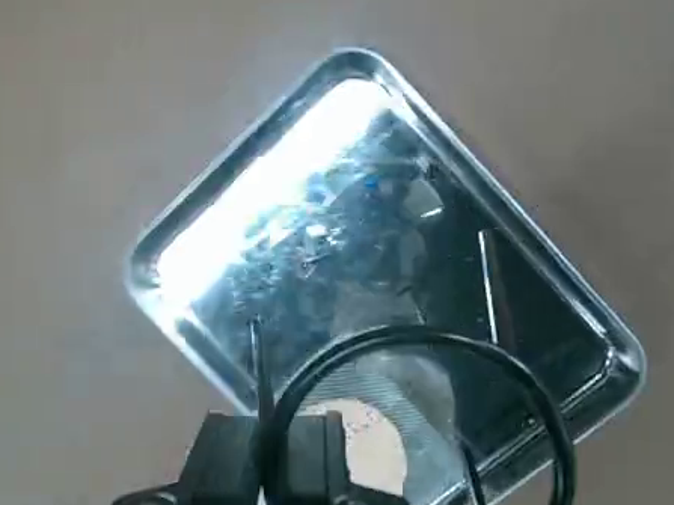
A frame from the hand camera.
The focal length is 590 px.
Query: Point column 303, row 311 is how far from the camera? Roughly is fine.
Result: Roughly 37 cm from the viewpoint.
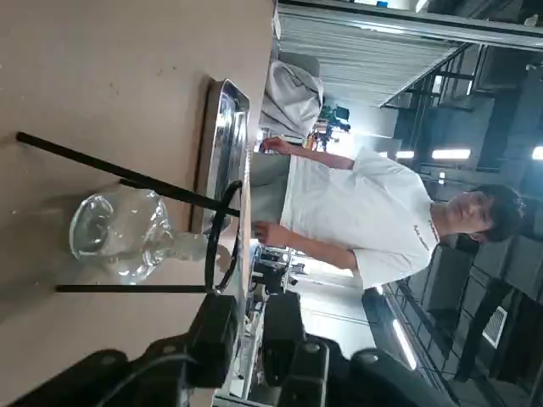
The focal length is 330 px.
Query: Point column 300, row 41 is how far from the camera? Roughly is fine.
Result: Roughly 475 cm from the viewpoint.
